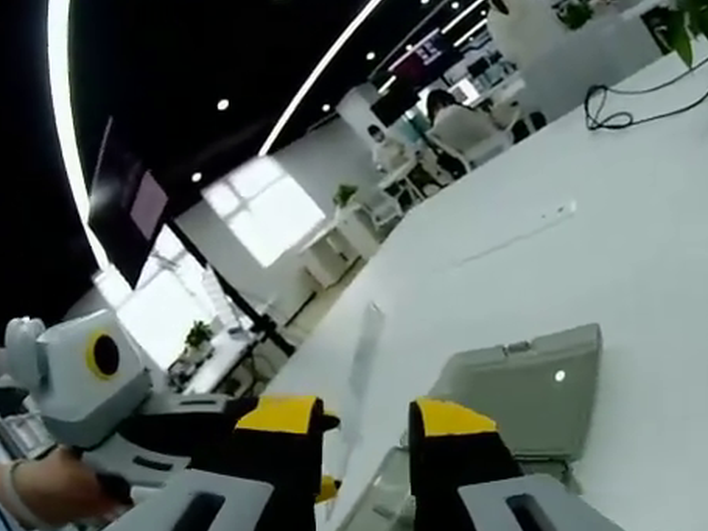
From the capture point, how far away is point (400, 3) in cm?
362.7

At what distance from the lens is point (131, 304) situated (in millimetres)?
4023

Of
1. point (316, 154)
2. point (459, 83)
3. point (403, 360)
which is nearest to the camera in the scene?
point (403, 360)

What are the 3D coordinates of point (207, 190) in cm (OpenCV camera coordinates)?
(-241.5, -120.6, 495.4)

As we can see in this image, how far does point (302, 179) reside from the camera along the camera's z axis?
216.84 inches

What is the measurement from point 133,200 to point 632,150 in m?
1.195

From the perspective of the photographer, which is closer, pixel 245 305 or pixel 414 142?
pixel 245 305

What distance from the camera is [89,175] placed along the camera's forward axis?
2329 millimetres

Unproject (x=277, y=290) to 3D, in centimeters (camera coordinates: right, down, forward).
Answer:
(-117.6, 38.7, 498.6)

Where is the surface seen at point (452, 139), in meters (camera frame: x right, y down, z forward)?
(0.639, -0.825, 1.983)

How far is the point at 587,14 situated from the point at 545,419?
308.2 cm

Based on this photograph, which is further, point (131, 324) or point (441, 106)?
point (131, 324)

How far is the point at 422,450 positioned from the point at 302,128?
238.45 inches

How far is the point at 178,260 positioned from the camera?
14.834 feet

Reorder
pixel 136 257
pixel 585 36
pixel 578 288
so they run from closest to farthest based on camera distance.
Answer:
pixel 578 288, pixel 585 36, pixel 136 257

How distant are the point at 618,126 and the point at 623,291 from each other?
1.418 feet

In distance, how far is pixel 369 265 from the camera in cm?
106.9

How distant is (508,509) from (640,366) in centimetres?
21.7

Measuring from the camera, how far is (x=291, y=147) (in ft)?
18.202

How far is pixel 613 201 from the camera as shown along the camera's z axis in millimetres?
332

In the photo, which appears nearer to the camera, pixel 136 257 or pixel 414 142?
pixel 136 257

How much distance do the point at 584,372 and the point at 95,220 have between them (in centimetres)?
146.7

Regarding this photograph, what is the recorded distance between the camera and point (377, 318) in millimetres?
657
